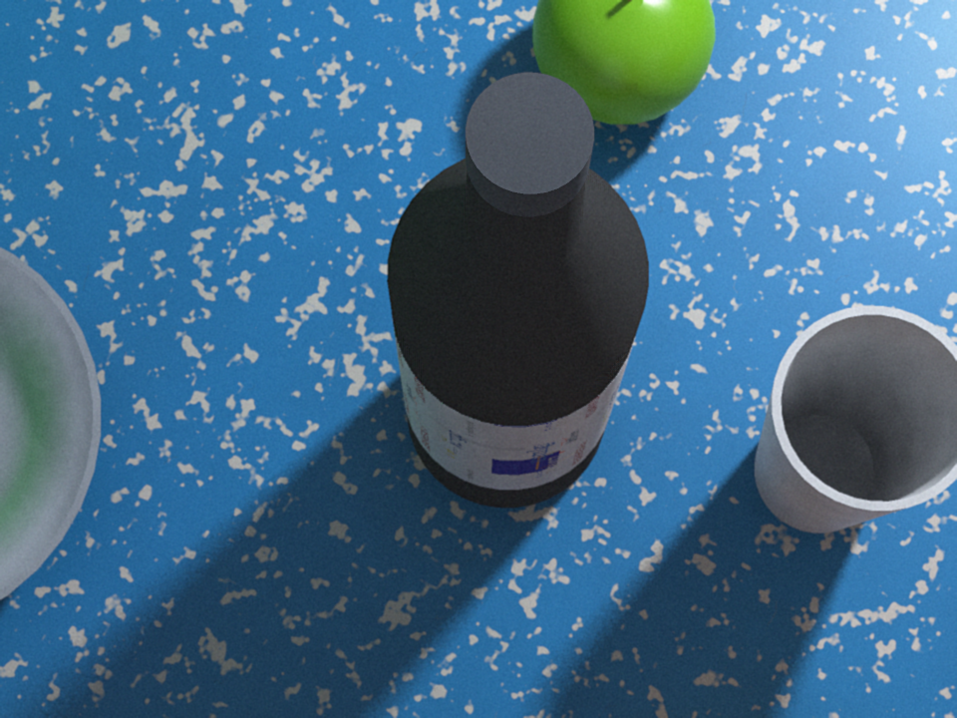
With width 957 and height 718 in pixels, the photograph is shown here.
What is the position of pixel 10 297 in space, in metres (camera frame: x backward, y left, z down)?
(-0.741, 0.176, -0.023)

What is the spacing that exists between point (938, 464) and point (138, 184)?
32.5cm

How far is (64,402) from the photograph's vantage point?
734 millimetres

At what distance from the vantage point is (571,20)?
2.380ft

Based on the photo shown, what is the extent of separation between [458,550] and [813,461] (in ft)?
0.453

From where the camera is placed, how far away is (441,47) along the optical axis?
785 mm

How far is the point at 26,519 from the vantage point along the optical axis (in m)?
0.727

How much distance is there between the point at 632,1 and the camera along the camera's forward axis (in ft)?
2.365

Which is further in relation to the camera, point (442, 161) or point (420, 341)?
point (442, 161)

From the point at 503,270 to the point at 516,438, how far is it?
0.109 meters

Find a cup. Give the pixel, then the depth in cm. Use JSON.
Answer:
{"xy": [859, 420], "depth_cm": 73.5}

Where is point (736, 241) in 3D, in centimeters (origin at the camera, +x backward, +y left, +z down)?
(-76.6, -10.0, -4.6)

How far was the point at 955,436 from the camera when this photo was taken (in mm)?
649

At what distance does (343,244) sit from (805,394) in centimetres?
18.7

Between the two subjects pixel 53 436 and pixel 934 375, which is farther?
pixel 53 436

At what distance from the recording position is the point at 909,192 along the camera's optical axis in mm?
771

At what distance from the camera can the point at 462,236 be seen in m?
0.520

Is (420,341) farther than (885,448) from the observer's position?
No
